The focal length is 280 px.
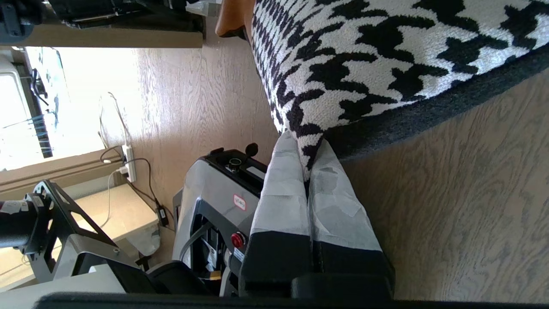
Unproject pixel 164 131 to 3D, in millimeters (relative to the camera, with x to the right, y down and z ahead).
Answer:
(-472, -101, 1180)

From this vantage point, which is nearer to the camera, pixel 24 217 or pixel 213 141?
pixel 24 217

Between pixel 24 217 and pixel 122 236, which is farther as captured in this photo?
pixel 122 236

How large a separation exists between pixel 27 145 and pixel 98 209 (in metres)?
2.086

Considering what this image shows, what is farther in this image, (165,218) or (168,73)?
(165,218)

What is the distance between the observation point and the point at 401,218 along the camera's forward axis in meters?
0.564

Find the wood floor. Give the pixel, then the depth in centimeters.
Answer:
(450, 206), 49.5 centimeters

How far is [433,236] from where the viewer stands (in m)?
0.529

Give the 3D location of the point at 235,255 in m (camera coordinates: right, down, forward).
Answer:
(-0.080, 0.205, 0.564)

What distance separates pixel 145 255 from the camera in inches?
61.77

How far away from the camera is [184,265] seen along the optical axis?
0.545 meters

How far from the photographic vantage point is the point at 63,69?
6.559ft

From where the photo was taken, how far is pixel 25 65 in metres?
2.701

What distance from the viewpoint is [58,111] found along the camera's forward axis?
2.379 metres

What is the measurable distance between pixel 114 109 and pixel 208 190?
4.110 feet

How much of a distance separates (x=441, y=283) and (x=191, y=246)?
0.556 metres

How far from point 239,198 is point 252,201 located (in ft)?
0.109

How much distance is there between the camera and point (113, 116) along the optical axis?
1.544m
